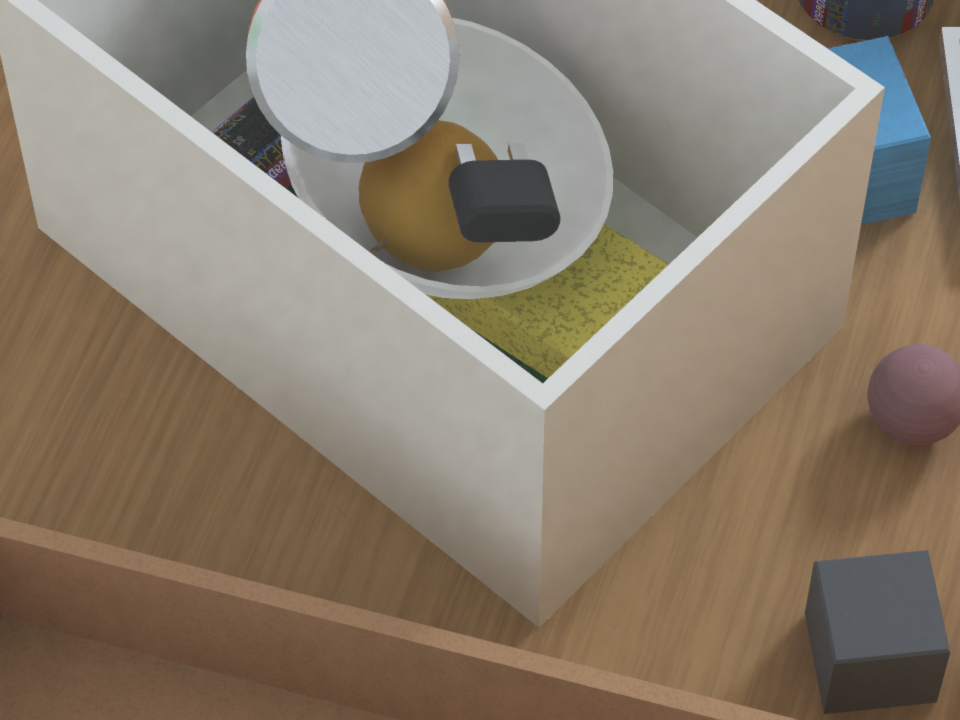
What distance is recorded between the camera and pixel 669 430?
4.069 feet

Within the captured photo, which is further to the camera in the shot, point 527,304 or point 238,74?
point 238,74

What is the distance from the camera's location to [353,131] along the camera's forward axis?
122.2 cm

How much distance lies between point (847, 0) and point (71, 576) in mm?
454

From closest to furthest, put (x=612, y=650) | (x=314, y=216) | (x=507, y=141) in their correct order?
1. (x=314, y=216)
2. (x=612, y=650)
3. (x=507, y=141)

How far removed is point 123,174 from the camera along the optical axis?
1.26 metres

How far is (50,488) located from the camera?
4.255ft

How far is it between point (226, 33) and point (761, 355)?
293 mm

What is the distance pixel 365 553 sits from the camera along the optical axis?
1279 millimetres

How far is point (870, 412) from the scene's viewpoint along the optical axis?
131.6 cm

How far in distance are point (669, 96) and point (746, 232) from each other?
14.4 cm

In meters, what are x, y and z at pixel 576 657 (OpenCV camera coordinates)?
(0.039, 0.122, 1.253)

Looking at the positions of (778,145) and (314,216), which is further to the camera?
(778,145)

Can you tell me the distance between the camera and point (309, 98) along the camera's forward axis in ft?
4.00

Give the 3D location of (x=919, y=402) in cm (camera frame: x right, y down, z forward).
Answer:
(18.3, 1.8, 127.4)

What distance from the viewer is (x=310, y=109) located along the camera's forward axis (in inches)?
47.99

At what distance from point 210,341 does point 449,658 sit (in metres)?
0.21
